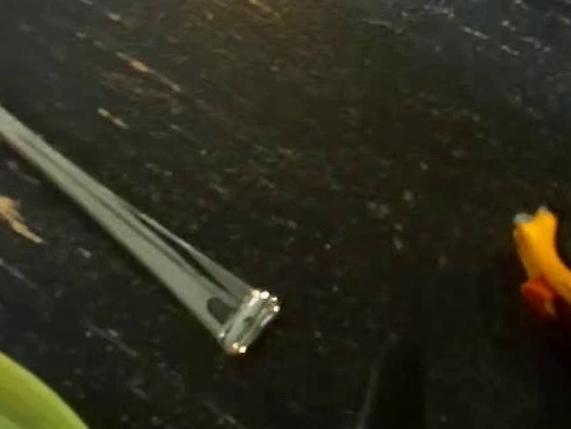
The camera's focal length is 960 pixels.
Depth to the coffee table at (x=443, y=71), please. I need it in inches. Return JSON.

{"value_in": 10.0}

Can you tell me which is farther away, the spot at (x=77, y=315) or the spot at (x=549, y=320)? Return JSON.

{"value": "spot at (x=77, y=315)"}

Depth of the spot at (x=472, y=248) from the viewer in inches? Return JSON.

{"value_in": 9.3}

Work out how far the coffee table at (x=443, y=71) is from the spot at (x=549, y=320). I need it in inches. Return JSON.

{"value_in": 2.9}

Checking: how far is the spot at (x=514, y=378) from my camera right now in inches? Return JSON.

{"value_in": 8.7}

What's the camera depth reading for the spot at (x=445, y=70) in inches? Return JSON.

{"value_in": 10.0}

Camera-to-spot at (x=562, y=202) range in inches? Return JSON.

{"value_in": 9.1}

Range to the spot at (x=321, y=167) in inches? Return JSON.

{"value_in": 10.0}

